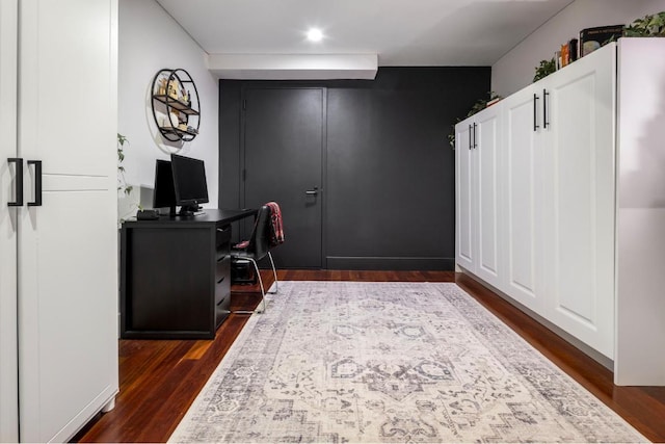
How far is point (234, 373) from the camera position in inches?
83.1

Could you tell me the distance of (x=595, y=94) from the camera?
2121 mm

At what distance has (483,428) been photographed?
5.23ft

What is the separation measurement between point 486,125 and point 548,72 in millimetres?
923

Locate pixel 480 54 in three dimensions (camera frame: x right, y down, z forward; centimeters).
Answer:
(165, -187, 457)

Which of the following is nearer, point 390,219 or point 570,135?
point 570,135

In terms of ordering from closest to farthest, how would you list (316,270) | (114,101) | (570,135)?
(114,101) < (570,135) < (316,270)

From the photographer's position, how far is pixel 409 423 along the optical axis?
163 cm

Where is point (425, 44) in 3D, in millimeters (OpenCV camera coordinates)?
(963, -1840, 4238)

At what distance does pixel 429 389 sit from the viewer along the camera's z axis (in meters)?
1.92

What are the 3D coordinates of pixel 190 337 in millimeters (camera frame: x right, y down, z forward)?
(-917, 746, 2646)

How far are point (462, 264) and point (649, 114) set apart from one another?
287 centimetres

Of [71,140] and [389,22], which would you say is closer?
[71,140]

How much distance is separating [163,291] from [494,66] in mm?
4419

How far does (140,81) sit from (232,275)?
2036 millimetres

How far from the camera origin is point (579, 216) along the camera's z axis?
229 centimetres

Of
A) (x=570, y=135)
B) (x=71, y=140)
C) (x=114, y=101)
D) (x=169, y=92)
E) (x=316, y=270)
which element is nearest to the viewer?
(x=71, y=140)

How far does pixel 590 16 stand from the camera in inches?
121

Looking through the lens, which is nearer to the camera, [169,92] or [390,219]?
[169,92]

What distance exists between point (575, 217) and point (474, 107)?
8.62ft

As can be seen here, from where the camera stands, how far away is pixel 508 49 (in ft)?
14.4

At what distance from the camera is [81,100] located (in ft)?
4.94

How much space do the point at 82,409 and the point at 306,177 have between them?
12.5 ft
